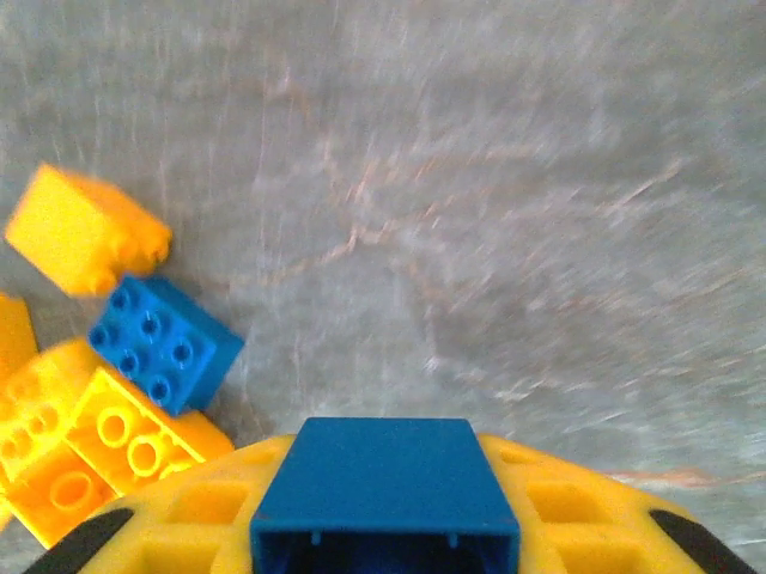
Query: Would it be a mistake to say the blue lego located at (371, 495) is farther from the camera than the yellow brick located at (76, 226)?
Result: yes
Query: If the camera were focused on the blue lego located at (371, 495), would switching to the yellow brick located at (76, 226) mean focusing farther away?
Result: yes
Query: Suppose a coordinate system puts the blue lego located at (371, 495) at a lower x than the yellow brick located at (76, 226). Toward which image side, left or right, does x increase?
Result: left
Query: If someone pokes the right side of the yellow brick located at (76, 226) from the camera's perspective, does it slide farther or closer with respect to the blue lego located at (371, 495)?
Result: farther
